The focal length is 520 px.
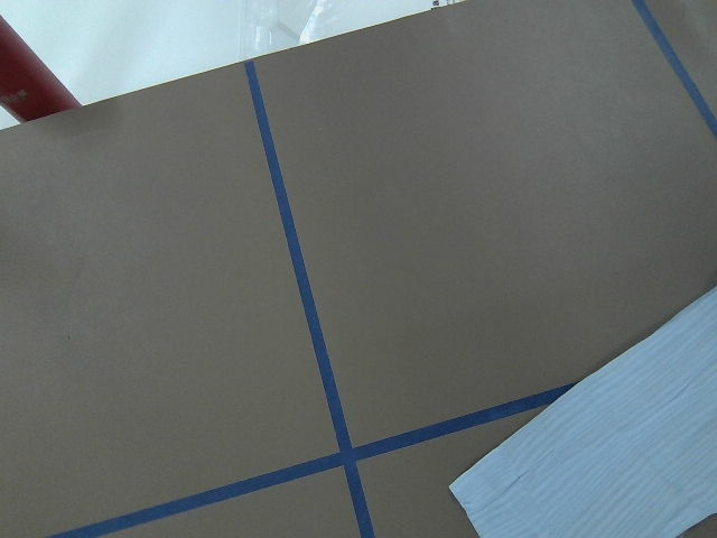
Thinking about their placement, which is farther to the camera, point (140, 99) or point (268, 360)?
point (140, 99)

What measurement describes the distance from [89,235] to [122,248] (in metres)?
0.04

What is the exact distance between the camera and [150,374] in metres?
0.44

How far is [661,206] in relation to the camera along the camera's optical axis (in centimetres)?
45.4

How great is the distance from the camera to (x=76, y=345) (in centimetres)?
44.8

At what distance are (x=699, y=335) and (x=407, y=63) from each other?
359mm

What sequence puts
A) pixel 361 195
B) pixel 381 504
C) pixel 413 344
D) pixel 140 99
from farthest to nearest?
pixel 140 99 > pixel 361 195 > pixel 413 344 > pixel 381 504

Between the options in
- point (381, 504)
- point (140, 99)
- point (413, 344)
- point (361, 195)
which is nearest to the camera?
point (381, 504)

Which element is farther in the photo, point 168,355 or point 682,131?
point 682,131

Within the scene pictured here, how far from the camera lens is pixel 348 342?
17.08 inches

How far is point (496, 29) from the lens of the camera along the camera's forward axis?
52.7 centimetres

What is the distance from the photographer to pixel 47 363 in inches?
17.52

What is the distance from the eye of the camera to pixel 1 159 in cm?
51.6

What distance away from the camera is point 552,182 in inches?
18.43

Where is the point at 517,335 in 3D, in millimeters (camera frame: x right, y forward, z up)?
(129, 426, -52)

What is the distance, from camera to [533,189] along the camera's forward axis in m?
0.47

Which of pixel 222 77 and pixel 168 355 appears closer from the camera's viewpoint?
pixel 168 355

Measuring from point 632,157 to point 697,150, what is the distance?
59 millimetres

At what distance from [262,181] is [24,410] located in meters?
0.28

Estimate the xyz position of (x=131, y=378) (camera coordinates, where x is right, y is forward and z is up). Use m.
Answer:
(-0.190, 0.436, -0.089)

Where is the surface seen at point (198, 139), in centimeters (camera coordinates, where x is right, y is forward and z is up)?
(-15.6, 50.8, 12.9)

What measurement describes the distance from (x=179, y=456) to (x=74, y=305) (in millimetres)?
167

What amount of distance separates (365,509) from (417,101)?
0.37 m
